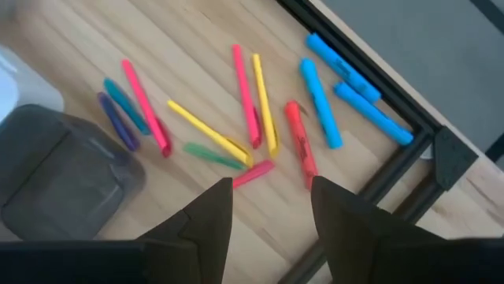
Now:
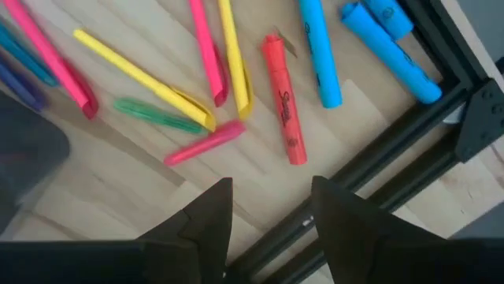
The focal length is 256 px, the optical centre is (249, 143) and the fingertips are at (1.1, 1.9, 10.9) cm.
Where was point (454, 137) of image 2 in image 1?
[433, 170]
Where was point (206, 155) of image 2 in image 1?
[245, 187]
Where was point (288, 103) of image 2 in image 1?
[304, 145]
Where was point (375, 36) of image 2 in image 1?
[357, 100]
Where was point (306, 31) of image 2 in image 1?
[313, 98]
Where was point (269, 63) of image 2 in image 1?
[289, 118]
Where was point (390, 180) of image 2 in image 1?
[393, 211]
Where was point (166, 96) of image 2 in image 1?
[219, 141]
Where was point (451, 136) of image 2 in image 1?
[432, 171]
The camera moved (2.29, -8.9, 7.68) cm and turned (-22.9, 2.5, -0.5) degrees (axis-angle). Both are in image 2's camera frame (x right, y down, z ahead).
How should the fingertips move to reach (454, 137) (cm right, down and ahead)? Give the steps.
In image 1: (433, 170)
Lens distortion: small
With the camera's turn undone = (433, 170) rotated by (22.9, -2.5, 0.5) degrees = (423, 68)
Shift in y = 68 - 137 = -69 px
Pixels from centre = 68 - 143 = -75 px
Depth = (focal length * move down - pixels from centre * move ahead) / shift = (256 * (-8.9) - (-75) * 7.68) / (-69) = (-2278.4 - (-576)) / (-69) = -1702.4 / (-69) = 24.7 cm
Right of the camera ≈ 20.1 cm
Down from the camera ≈ -0.6 cm
Offset = (right, down, depth) - fingertips = (20.1, -0.6, 24.7) - (1.1, 1.9, 10.9) = (19.0, -2.5, 13.8) cm
Is that point where the fingertips would close? no
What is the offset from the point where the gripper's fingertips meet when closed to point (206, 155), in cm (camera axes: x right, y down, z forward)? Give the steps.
In image 1: (245, 187)
Lens distortion: small
With the camera's turn undone = (245, 187) rotated by (22.9, -2.5, 0.5) degrees = (234, 83)
Shift in y = 83 - 155 = -72 px
Pixels from centre = 83 - 143 = -60 px
Depth = (focal length * move down - pixels from centre * move ahead) / shift = (256 * (-8.9) - (-60) * 7.68) / (-72) = (-2278.4 - (-460.8)) / (-72) = -1817.6 / (-72) = 25.2 cm
Right of the camera = (x - centre x) * depth / focal length = (206 - 249) * 25.2 / 256 = -4.2 cm
Down from the camera = (y - centre y) * depth / focal length = (155 - 143) * 25.2 / 256 = 1.2 cm
Offset = (right, down, depth) - fingertips = (-4.2, 1.2, 25.2) - (1.1, 1.9, 10.9) = (-5.3, -0.7, 14.3) cm
Is that point where the fingertips would close? no
